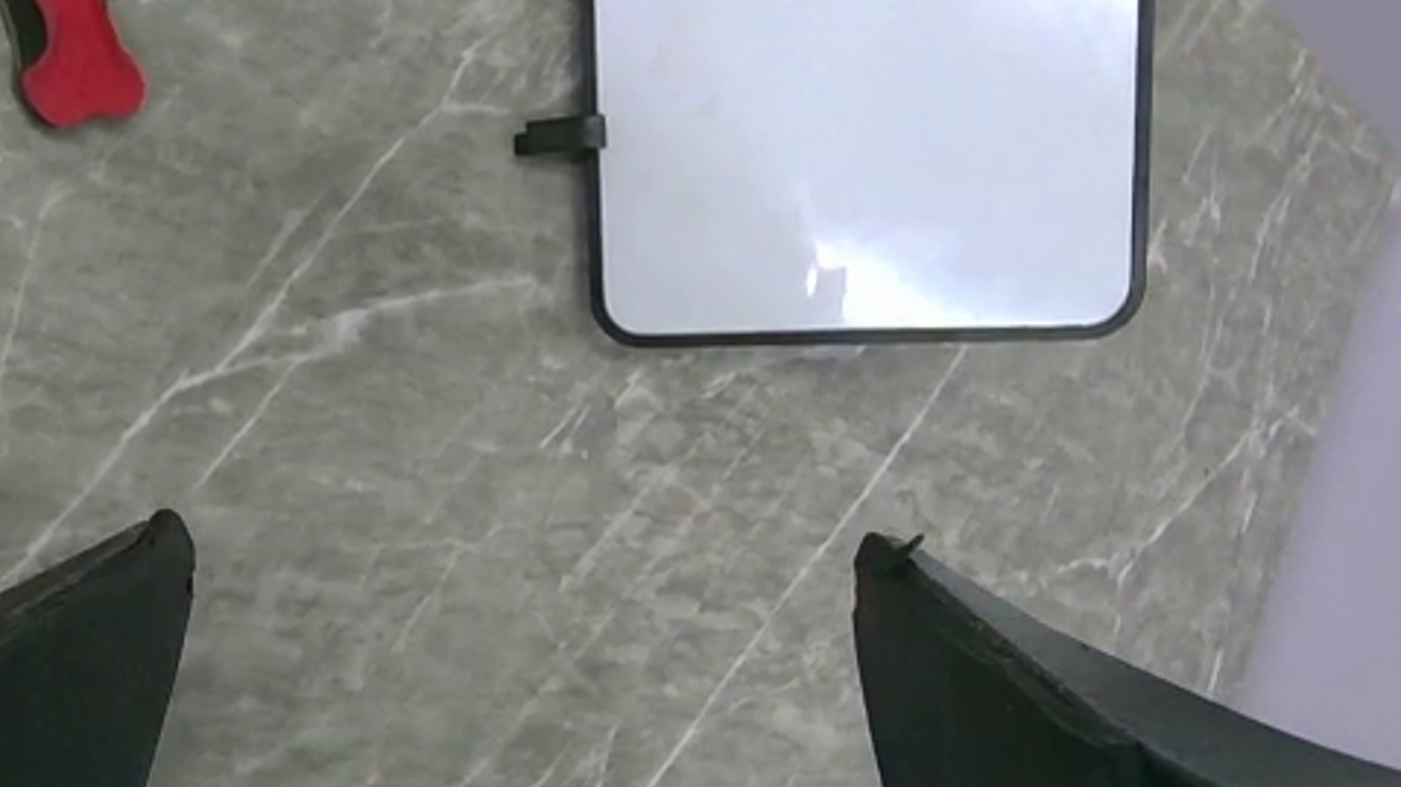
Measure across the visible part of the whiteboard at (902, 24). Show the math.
Physical size ≈ 20.4 cm
Opposite edges: (592, 24), (1145, 24)
Size in pixels = 1145 − 592 = 553 px
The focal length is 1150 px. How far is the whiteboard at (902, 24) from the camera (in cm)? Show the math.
Distance from the camera = focal length × physical size ÷ size in pixels = 1150 × 20.4 ÷ 553 = 42.4 cm
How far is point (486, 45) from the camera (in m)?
0.452
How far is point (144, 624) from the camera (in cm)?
13.2
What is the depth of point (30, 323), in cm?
37.8
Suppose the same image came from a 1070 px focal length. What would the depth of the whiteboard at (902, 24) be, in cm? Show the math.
Distance from the camera = focal length × physical size ÷ size in pixels = 1070 × 20.4 ÷ 553 = 39.5 cm
